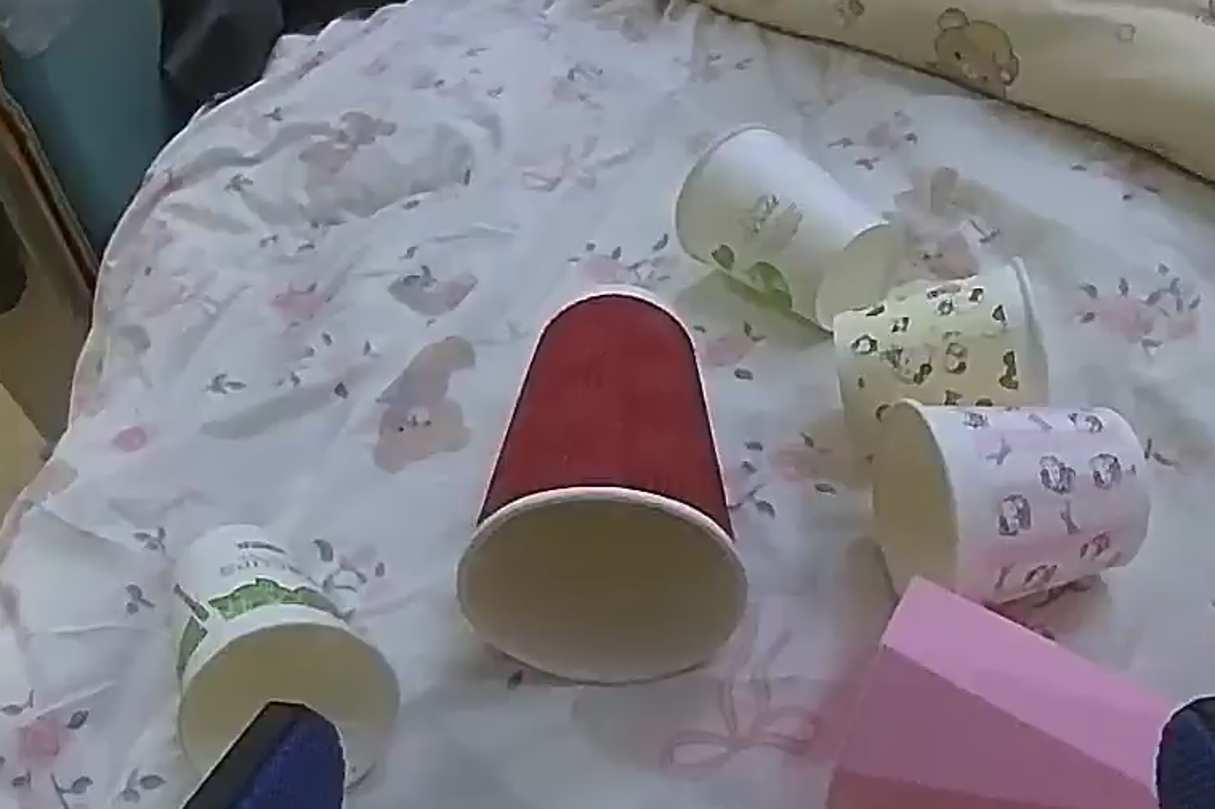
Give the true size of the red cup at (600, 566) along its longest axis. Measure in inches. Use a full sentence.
Measured along its longest side, the red cup at (600, 566) is about 5.0 in.
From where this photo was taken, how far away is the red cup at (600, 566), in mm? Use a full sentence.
The distance from the camera to the red cup at (600, 566) is 288 mm.
